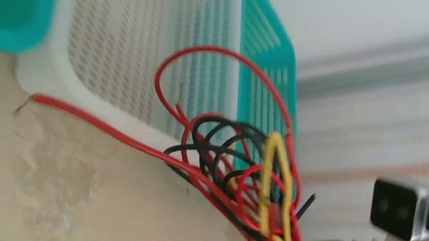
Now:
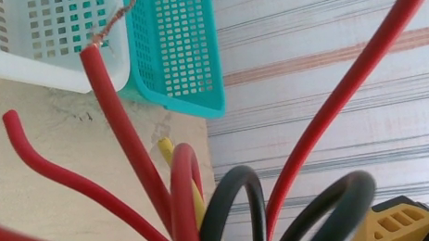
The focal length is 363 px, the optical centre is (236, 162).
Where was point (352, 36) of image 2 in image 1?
[418, 155]
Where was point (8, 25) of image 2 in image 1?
[152, 115]
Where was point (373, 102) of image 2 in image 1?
out of view
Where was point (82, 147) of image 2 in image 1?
[178, 214]
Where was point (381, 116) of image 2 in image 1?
out of view
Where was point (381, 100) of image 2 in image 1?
out of view
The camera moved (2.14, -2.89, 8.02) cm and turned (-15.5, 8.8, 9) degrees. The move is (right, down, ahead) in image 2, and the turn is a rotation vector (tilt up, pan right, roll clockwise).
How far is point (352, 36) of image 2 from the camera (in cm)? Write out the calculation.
In image 1: (418, 155)
Lens distortion: small
With the camera's turn undone = (418, 155) rotated by (15.5, -8.8, -9) degrees = (349, 33)
Parallax in x = 349 − 352 = -3 px, too small to triangulate
Estimated depth ≈ 75.3 cm
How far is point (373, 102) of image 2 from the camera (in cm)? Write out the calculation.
In image 1: out of view, so can't triangulate
Estimated depth ≈ 75.0 cm
